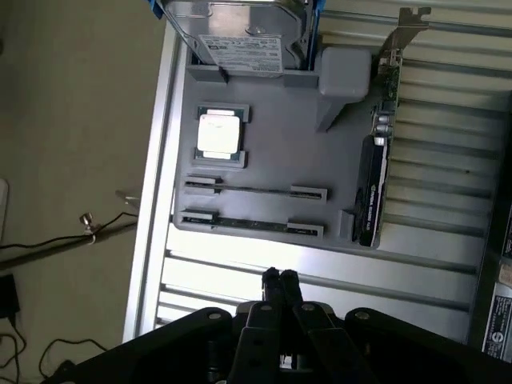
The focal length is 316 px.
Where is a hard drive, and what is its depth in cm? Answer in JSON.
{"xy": [241, 52], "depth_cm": 25.7}
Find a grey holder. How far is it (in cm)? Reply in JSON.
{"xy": [272, 153], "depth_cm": 32.4}
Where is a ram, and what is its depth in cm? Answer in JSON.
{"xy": [249, 225], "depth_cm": 32.7}
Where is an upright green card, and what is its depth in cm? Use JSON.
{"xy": [372, 188], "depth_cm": 24.7}
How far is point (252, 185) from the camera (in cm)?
32.8
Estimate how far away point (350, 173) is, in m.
0.314
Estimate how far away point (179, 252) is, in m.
0.353
